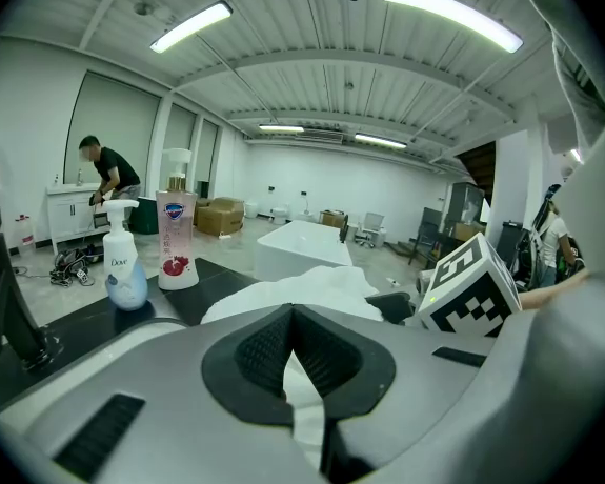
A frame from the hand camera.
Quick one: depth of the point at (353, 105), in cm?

236.8 cm.

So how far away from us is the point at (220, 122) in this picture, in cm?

319.2 cm.

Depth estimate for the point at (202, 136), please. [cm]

300.3 cm.

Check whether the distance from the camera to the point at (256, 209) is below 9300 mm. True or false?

True.

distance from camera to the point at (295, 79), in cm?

182.6 cm.

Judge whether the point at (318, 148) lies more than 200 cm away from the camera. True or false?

True.

